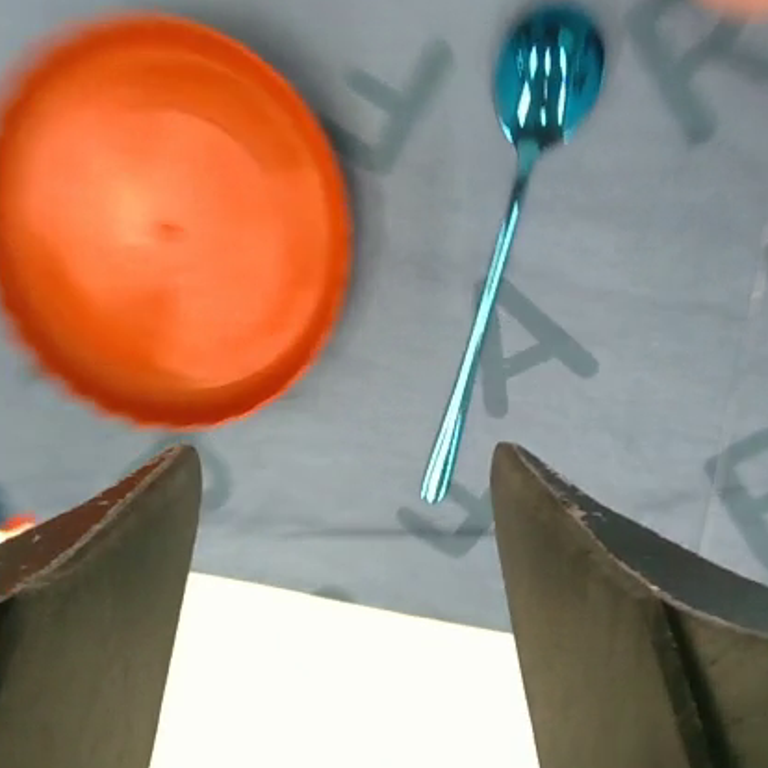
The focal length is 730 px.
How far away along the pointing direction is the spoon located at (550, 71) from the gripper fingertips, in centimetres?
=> The spoon located at (550, 71) lies ahead of the gripper tips, along the gripper axis, by 16.5 centimeters.
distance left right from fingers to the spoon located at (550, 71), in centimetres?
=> Relative to the jaws, the side-to-side position of the spoon located at (550, 71) is 7.2 centimeters to the right.
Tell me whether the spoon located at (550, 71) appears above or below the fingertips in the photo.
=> The spoon located at (550, 71) appears above the fingertips in the photo.
